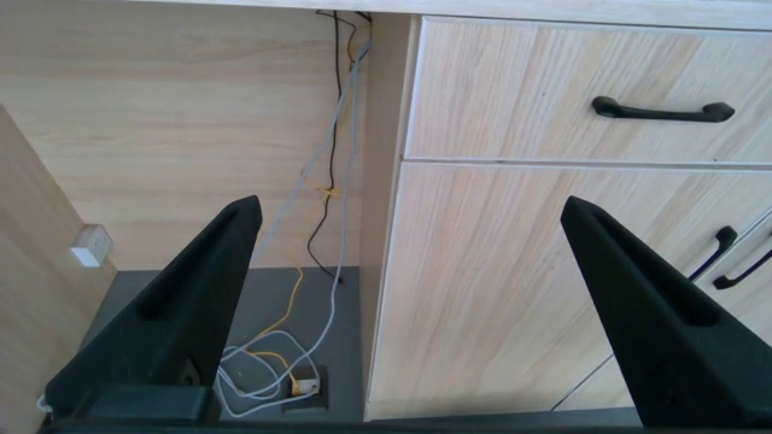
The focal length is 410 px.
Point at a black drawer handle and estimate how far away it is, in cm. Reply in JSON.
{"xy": [662, 111], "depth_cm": 33.3}
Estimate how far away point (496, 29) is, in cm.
29.2
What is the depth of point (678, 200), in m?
0.42
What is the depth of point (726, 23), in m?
0.30
